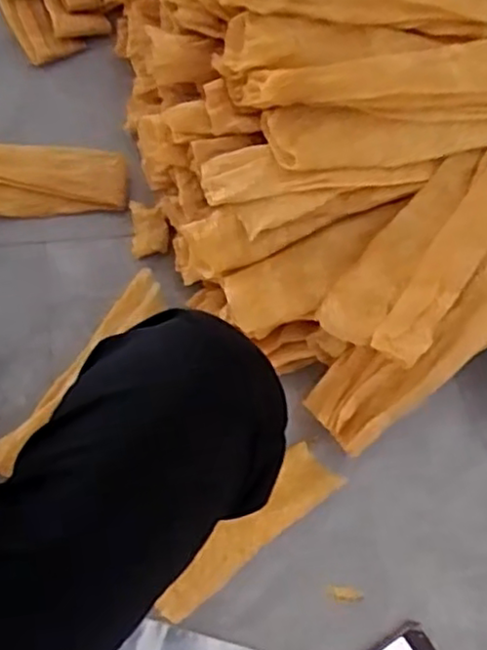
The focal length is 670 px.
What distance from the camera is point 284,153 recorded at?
69.5 centimetres

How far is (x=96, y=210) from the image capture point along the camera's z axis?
85.7 cm

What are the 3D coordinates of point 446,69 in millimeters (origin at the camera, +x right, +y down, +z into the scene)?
(206, -263, 740)

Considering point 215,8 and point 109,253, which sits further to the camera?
point 109,253

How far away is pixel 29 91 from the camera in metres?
0.909

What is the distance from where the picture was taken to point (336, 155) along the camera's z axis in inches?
28.09

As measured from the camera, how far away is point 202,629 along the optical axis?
2.382 ft

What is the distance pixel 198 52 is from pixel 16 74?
1.052ft

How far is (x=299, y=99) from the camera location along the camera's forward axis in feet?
2.224

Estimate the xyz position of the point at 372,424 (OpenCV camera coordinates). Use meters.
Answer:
(0.141, 0.112, 0.758)

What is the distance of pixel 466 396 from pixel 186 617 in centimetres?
42.3

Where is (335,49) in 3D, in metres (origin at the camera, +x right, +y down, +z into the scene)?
(0.088, -0.274, 0.701)

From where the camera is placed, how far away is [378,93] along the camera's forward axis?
706 millimetres

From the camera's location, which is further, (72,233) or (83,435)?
(72,233)

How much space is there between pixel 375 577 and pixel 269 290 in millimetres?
356

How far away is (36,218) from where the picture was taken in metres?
0.848

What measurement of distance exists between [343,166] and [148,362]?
41.6 cm

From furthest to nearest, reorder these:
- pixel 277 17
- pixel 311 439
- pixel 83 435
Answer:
pixel 311 439 → pixel 277 17 → pixel 83 435

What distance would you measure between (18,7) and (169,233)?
1.264 feet

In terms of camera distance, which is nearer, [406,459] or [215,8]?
[215,8]

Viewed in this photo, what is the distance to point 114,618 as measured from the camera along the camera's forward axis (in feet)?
1.379

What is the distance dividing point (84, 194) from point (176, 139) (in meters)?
0.193

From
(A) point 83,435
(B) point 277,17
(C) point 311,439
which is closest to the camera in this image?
(A) point 83,435
